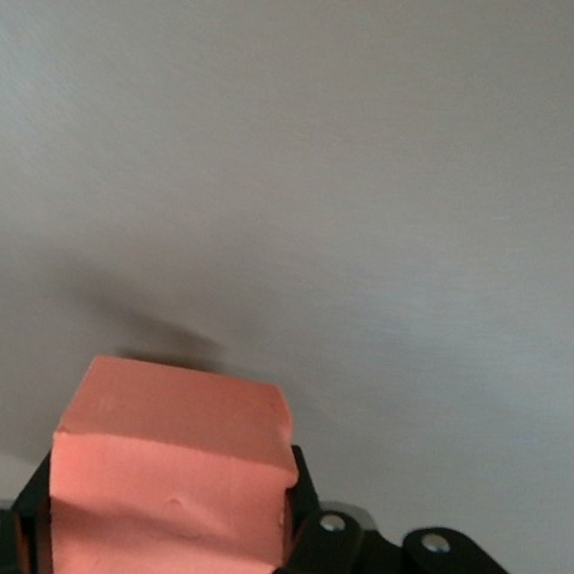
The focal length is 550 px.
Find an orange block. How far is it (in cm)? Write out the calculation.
Pixel: (174, 473)
Opposite edges: (52, 484), (286, 509)
Apparent span = sqrt((286 - 52)^2 + (509 - 484)^2) = 235 px
Actual span ≈ 5.5 cm
Distance = focal length * actual span / apparent span = 550 * 5.5 / 235 = 12.9 cm
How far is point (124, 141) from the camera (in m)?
0.193
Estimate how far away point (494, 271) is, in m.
0.218
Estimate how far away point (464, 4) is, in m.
0.198
